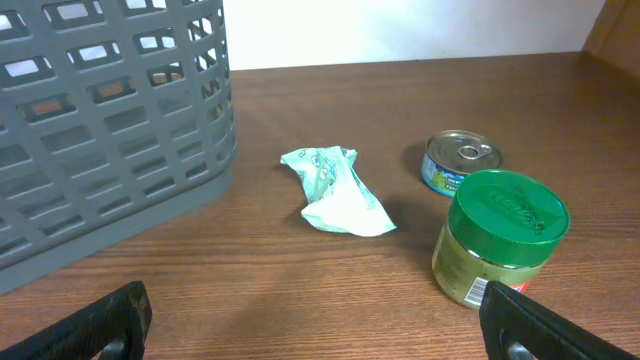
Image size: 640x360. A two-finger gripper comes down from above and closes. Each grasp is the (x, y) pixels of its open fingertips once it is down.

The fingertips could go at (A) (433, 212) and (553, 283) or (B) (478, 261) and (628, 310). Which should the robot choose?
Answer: A

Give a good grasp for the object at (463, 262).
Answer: [[435, 205], [566, 267]]

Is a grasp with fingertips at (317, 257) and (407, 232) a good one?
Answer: No

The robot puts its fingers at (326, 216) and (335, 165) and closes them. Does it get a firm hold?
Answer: No

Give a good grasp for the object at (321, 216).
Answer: [[292, 199], [372, 182]]

